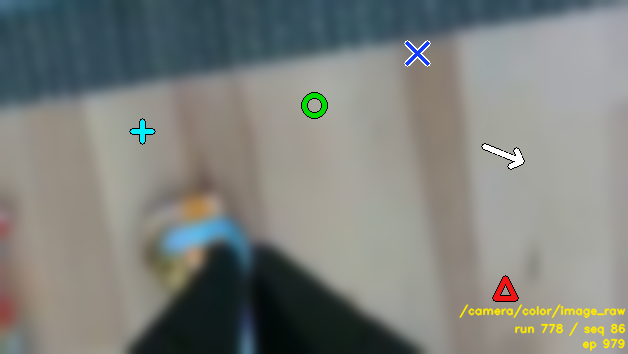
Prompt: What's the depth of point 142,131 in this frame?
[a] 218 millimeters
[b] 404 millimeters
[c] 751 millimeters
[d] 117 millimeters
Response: [a]

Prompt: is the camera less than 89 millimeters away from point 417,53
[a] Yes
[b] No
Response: [b]

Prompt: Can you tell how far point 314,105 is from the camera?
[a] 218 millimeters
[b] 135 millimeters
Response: [a]

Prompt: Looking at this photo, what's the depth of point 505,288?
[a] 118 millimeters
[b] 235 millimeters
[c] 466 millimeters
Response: [b]

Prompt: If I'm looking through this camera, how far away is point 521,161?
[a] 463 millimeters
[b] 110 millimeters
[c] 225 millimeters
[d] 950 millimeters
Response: [c]

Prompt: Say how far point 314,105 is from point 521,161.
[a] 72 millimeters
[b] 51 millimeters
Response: [a]

